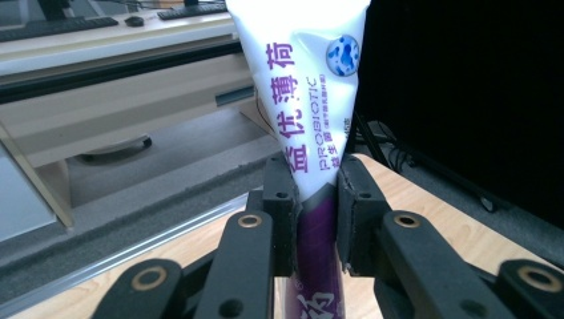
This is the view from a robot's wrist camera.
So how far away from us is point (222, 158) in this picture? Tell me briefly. Estimated at 169.4 centimetres.
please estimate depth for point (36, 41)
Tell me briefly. Around 105.6 centimetres.
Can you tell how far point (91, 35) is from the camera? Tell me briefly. That's 109.8 centimetres.
